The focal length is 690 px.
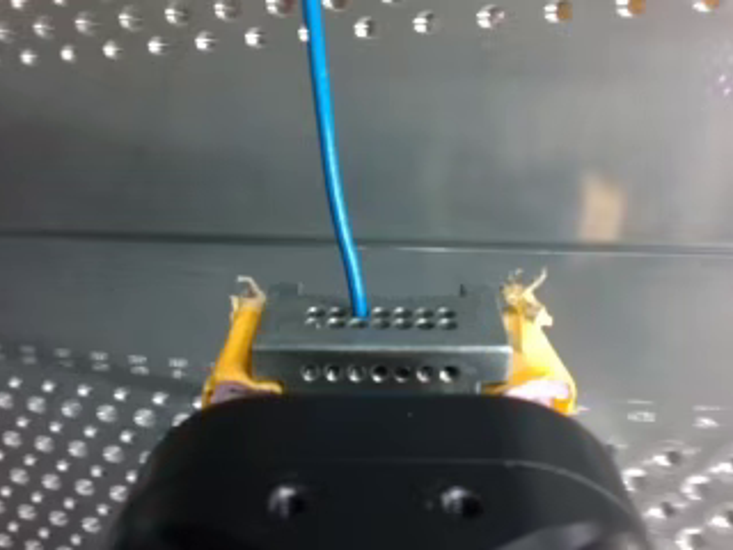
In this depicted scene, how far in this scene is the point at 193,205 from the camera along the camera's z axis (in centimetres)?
26.8

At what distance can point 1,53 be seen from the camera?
0.926 feet

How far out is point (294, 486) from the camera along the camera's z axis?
0.074m

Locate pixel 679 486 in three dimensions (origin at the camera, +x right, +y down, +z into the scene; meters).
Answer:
(0.103, 0.070, 0.225)

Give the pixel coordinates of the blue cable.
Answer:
[337, 173]

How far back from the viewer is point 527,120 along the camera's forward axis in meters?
0.220

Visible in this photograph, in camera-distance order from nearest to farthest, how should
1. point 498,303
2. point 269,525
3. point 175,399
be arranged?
point 269,525 → point 498,303 → point 175,399

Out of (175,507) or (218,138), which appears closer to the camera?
(175,507)

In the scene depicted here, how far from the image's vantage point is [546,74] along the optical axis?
0.706 feet

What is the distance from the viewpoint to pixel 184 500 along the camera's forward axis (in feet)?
0.237

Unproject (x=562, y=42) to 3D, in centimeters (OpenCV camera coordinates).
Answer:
(5.9, -7.0, 21.0)

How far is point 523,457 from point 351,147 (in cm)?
17.7

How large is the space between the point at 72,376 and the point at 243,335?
0.751 ft

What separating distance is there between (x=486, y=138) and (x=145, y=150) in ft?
0.433

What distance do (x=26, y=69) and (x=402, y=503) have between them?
0.271 metres

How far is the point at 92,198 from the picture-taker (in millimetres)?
285

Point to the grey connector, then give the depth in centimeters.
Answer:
(376, 356), 10.8 centimeters

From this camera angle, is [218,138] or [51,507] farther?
[51,507]

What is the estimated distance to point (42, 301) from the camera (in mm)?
309
